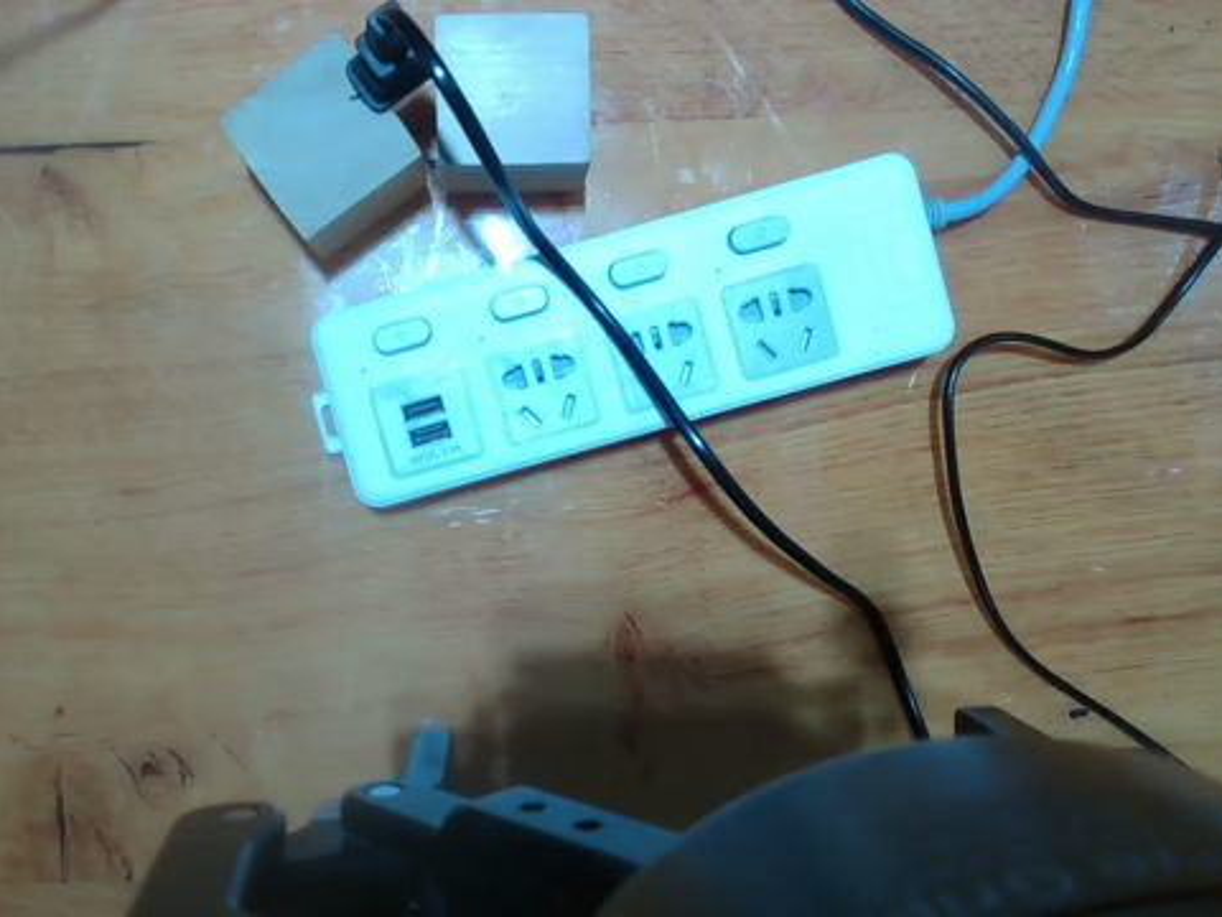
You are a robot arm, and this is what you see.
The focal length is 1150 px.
**Question:** Tell me the distance from the viewpoint to the socket at x=777, y=309. Answer in centimeters. Roughly is fine.
**Answer:** around 39 cm

**Question:** Do you know how wide the socket at x=777, y=309 is in centimeters? Roughly is fine.
**Answer:** around 3 cm

